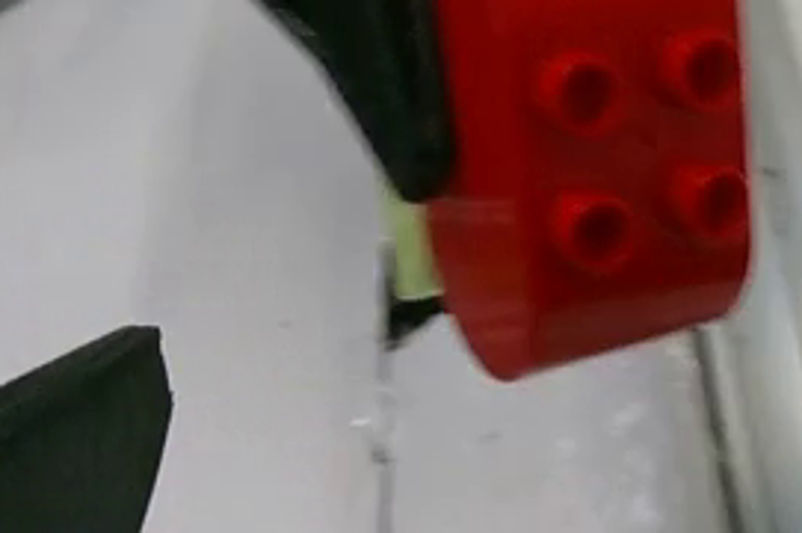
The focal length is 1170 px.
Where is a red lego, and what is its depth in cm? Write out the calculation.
Location: (590, 226)
Endpoints: (456, 130), (742, 111)
Size in pixels = √((742 − 456)² + (130 − 111)²) = 287 px
Actual size ≈ 3.4 cm
Distance from the camera = focal length × actual size / size in pixels = 1170 × 3.4 / 287 = 13.9 cm
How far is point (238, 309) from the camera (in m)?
0.602
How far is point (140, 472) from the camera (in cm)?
14.0
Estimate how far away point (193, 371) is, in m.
0.593
